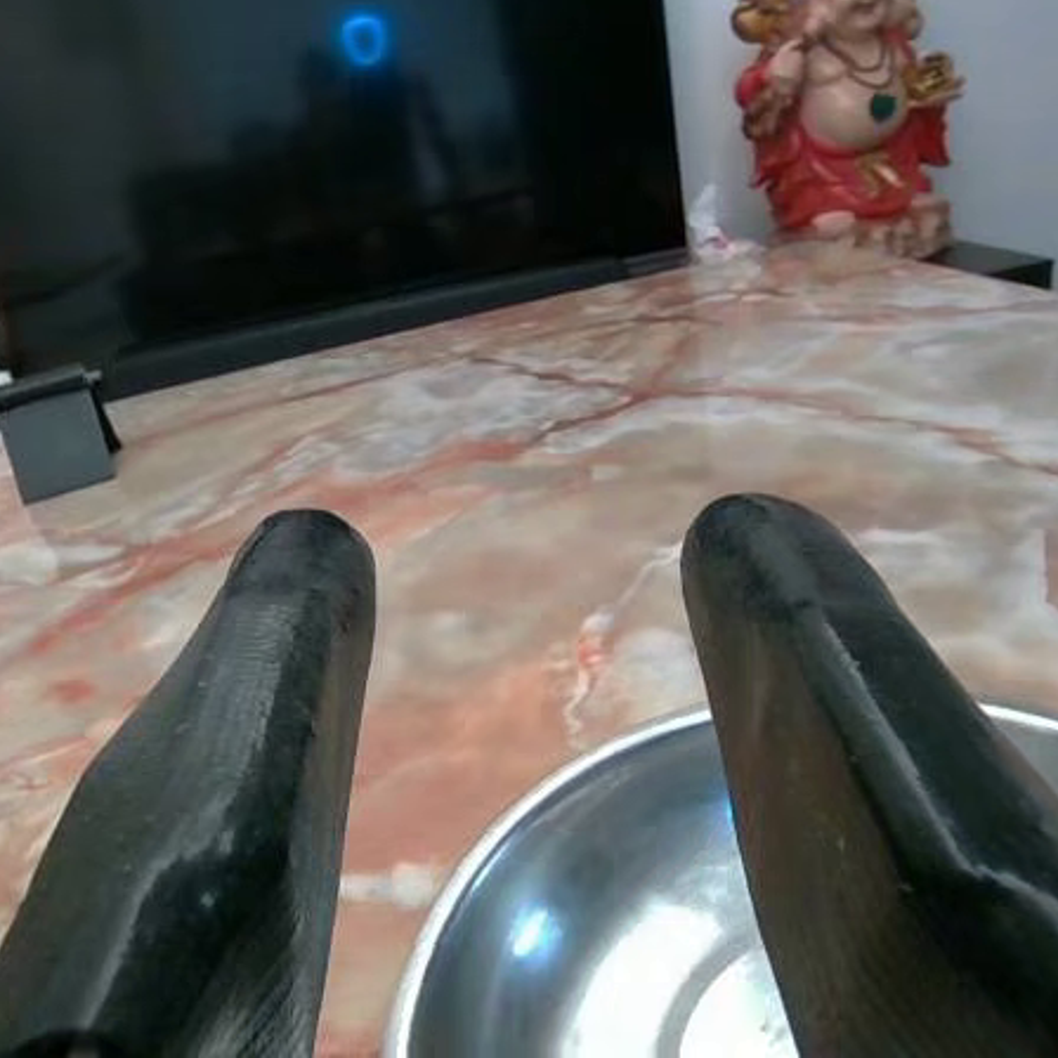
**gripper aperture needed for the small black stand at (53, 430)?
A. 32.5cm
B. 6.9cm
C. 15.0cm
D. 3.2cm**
B.

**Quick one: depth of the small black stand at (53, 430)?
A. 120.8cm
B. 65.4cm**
B.

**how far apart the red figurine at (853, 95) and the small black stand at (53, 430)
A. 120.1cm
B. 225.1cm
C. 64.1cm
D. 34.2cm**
A.

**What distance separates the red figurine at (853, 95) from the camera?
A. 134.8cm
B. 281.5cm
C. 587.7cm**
A.

